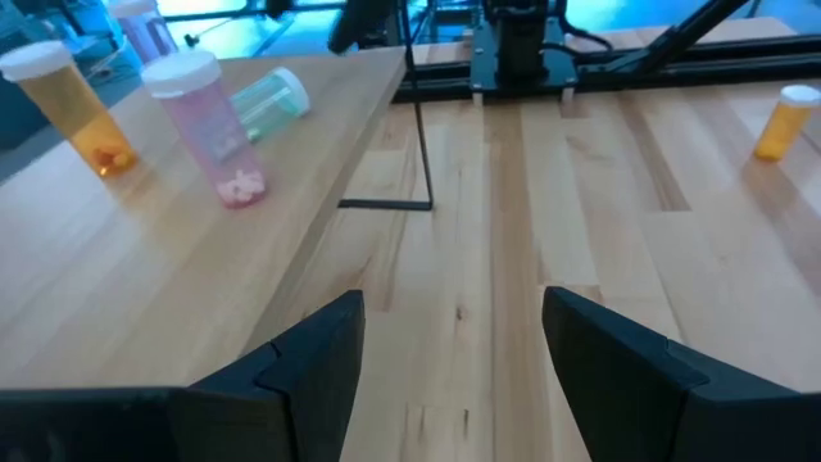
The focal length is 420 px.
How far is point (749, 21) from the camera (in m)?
0.574
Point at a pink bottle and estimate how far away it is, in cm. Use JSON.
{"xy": [181, 77], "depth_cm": 14.7}
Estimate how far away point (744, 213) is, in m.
0.340
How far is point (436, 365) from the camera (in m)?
0.280
